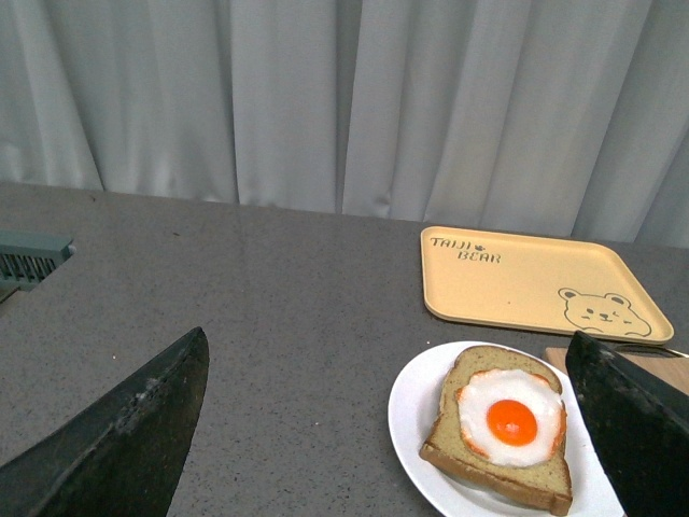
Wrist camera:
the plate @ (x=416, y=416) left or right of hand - right
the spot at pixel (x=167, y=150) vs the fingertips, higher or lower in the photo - higher
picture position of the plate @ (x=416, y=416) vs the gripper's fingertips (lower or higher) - lower
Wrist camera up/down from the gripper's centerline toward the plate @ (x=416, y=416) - down
